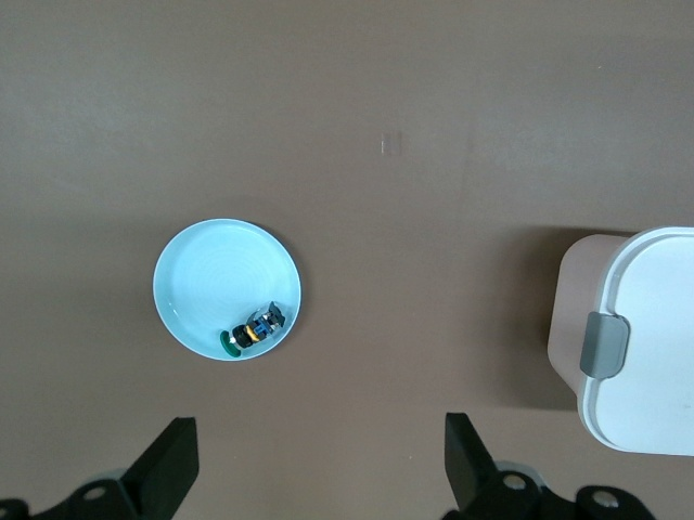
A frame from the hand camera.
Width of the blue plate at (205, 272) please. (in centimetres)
18.7

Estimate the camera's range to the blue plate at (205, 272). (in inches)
21.2

